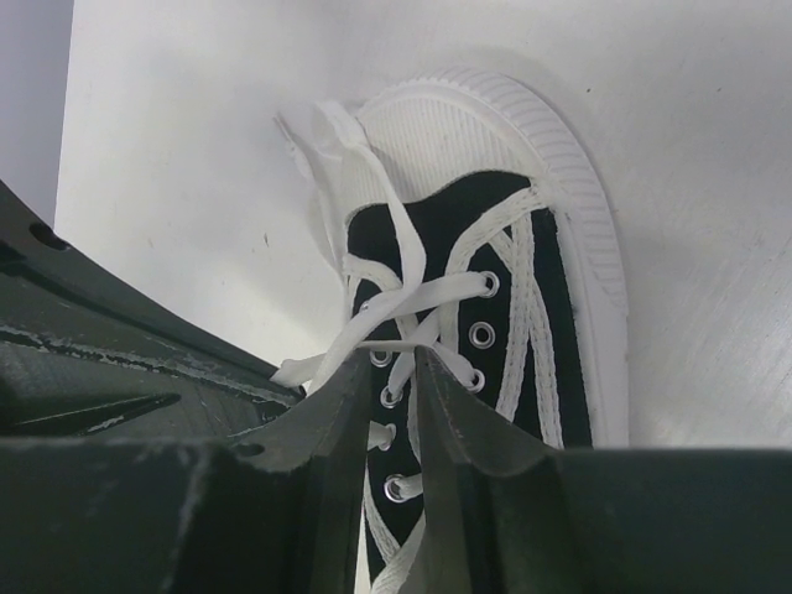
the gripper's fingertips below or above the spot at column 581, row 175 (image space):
below
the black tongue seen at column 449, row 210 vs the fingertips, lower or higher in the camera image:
higher
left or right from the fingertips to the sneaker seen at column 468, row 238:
right
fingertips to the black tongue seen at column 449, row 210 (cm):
5.2
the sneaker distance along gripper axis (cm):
3.0
